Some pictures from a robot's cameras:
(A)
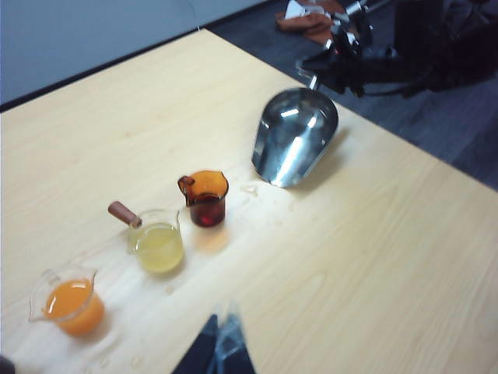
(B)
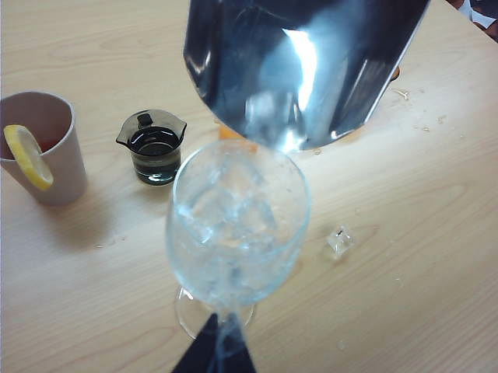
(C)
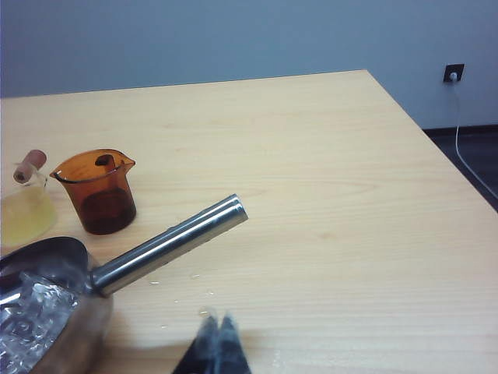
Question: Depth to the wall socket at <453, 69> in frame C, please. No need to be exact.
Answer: 1739 millimeters

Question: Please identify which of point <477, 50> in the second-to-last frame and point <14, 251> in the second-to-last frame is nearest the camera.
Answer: Point <14, 251> in the second-to-last frame

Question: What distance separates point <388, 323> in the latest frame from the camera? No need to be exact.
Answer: 233 millimeters

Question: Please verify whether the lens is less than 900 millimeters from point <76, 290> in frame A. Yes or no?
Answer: Yes

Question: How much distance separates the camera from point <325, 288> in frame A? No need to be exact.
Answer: 442 millimeters

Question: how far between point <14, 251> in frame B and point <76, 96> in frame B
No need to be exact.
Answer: 201 millimeters

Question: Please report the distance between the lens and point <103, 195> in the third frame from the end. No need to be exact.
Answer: 513 millimeters

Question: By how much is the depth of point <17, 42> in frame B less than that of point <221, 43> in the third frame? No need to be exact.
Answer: 1154 millimeters

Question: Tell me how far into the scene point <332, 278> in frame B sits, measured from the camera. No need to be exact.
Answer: 357 millimeters

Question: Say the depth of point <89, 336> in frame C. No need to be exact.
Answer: 204 millimeters

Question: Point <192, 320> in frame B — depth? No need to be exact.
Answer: 316 millimeters

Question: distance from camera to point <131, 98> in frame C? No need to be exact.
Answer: 637 millimeters

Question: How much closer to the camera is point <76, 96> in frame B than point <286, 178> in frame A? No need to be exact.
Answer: 109 millimeters

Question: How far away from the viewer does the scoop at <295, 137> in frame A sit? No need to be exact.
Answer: 553 millimeters

